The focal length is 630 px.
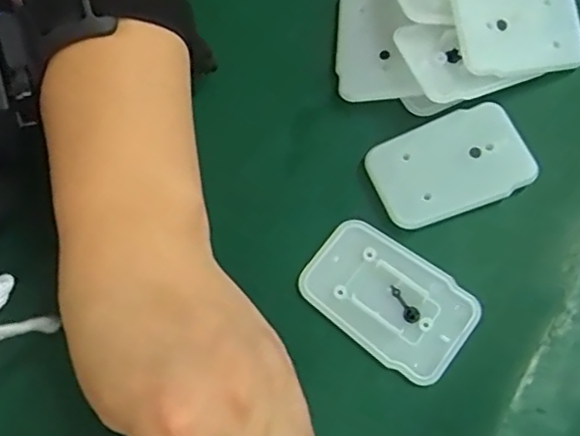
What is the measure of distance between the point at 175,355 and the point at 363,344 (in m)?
0.087

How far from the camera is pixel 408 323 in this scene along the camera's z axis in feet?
0.842

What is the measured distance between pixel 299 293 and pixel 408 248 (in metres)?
0.050

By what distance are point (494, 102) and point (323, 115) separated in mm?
77

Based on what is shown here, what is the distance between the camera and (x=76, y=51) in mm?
235

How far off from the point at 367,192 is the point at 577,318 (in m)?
0.100

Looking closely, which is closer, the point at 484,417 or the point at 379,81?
the point at 484,417

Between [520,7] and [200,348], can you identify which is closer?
[200,348]

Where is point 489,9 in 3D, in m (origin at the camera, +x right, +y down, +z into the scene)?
(0.088, -0.091, 0.277)

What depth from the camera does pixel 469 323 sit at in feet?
0.833

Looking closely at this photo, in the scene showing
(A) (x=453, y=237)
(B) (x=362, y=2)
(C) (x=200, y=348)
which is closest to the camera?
(C) (x=200, y=348)

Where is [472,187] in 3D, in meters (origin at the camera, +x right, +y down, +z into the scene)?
(0.078, -0.013, 0.270)

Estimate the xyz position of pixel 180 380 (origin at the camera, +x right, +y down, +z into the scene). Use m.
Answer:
(-0.033, 0.049, 0.192)

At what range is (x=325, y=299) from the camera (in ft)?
0.862

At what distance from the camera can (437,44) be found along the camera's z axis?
283 millimetres

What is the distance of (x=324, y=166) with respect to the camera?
0.932 feet

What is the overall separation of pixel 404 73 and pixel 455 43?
2.6 centimetres

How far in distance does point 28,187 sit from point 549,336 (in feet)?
0.736

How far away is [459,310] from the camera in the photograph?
0.257 m

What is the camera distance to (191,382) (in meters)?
0.193

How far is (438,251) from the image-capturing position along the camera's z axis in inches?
10.45

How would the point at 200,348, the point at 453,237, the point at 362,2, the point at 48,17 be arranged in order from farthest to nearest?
the point at 362,2, the point at 453,237, the point at 48,17, the point at 200,348

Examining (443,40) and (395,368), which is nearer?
(395,368)
